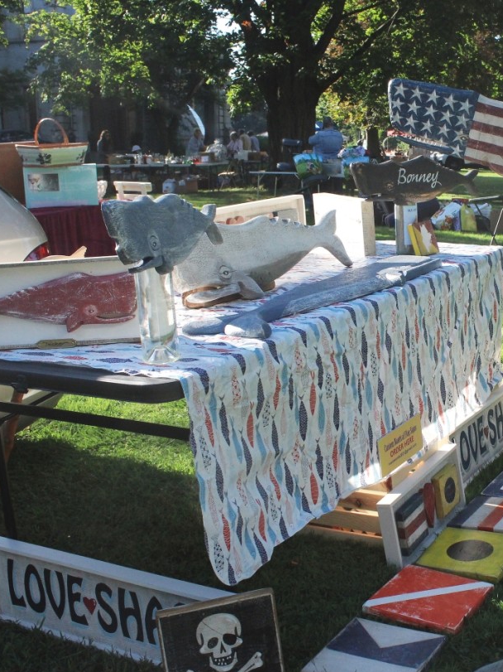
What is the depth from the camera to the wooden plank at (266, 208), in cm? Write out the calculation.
Edge pixels: (216, 209), (305, 209)
Physical size across the view ≈ 37.6 cm
Size in pixels = 305 - 216 = 89 px
Focal length ≈ 870 px
Depth = focal length × physical size / size in pixels = 870 × 37.6 / 89 = 367.6 cm
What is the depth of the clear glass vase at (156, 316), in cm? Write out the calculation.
Edge pixels: (152, 267), (160, 364)
Physical size across the view ≈ 24.1 cm
Size in pixels = √((160 - 152)² + (364 - 267)²) = 97 px
Depth = focal length × physical size / size in pixels = 870 × 24.1 / 97 = 216.2 cm
